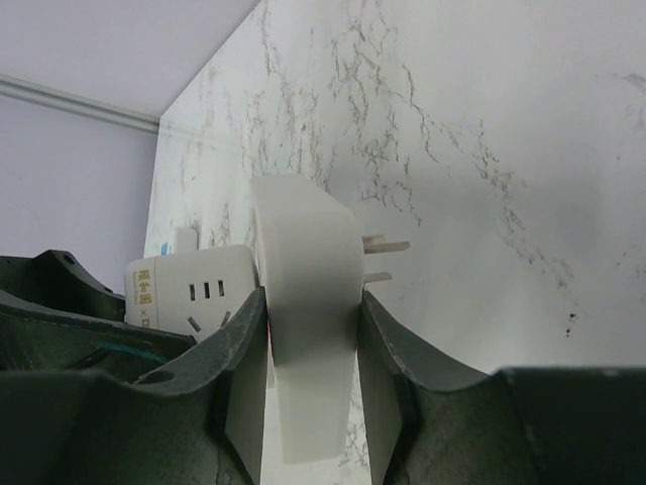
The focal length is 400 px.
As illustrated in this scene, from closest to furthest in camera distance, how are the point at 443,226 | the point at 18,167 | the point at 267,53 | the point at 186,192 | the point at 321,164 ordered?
1. the point at 443,226
2. the point at 321,164
3. the point at 267,53
4. the point at 186,192
5. the point at 18,167

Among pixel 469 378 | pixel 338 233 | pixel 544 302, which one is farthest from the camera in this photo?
pixel 544 302

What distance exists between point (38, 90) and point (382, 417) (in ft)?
2.865

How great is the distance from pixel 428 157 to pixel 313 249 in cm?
11.4

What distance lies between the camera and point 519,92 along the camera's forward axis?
0.551 ft

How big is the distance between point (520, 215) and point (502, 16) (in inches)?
3.71

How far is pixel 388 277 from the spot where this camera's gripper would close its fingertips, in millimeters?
76

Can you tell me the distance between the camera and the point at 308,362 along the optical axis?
0.452 ft

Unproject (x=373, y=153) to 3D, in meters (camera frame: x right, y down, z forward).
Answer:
(0.032, -0.056, 0.242)

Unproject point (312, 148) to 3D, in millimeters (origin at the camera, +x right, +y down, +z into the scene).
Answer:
(-7, -73, 302)

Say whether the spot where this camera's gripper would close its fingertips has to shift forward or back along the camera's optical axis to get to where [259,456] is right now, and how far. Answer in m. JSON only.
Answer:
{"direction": "back", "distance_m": 0.038}

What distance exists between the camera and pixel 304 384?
0.469ft

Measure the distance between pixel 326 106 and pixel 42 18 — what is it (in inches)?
17.73

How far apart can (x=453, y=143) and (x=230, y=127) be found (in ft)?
1.063

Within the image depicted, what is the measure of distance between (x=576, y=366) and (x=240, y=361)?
4.80 inches

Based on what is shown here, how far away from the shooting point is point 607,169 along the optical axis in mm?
137

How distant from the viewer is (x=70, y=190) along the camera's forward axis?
75.8 cm

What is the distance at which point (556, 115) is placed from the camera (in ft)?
0.505

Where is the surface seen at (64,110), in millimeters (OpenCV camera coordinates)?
(-495, -255, 750)

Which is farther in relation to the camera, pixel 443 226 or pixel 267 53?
pixel 267 53

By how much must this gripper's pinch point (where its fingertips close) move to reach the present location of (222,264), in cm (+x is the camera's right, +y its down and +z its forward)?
(-4.3, -1.1, 2.9)

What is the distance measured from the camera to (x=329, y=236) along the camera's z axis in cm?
12.1

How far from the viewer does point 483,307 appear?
17.0cm

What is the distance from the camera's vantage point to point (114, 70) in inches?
24.51

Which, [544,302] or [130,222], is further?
[130,222]

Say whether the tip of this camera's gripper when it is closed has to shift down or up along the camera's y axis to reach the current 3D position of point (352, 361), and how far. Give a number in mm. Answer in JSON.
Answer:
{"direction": "down", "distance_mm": 21}

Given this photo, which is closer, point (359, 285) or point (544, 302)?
point (359, 285)
